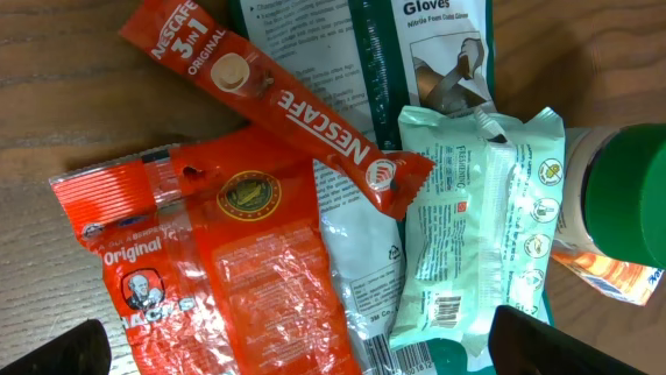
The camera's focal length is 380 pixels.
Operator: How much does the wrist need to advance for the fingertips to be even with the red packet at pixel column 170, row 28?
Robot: 11.2 cm
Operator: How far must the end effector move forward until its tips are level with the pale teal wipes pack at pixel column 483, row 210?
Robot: 9.6 cm
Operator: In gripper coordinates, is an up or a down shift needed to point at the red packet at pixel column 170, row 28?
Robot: Up
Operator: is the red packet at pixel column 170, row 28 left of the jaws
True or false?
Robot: True
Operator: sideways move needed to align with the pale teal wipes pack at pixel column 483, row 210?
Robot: 9.4 cm to the right
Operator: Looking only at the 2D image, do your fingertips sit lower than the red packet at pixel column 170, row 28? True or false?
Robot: True
